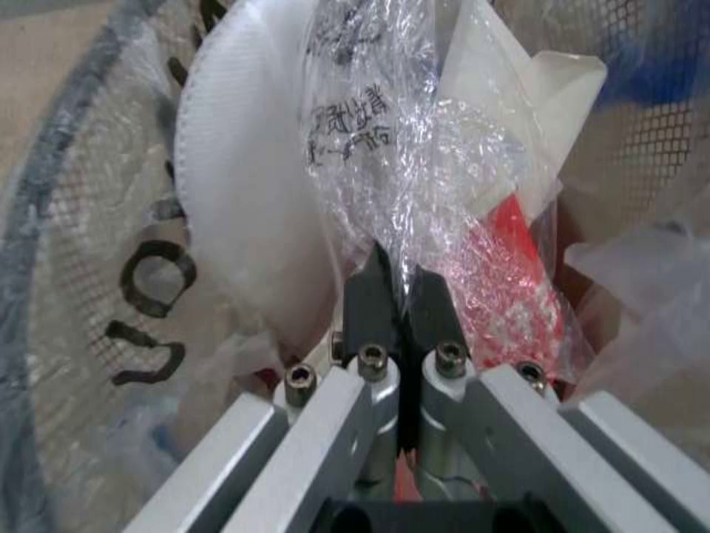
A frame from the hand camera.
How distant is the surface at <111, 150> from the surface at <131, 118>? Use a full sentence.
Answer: The surface at <131, 118> and the surface at <111, 150> sit about 1.2 centimeters from each other.
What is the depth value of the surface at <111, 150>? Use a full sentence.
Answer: The surface at <111, 150> is at a depth of 13.6 centimeters.
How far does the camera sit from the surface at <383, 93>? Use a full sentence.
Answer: From where the picture was taken, the surface at <383, 93> is about 13.1 centimeters away.
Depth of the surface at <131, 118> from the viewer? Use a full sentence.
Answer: In this image, the depth of the surface at <131, 118> is roughly 14.0 centimeters.
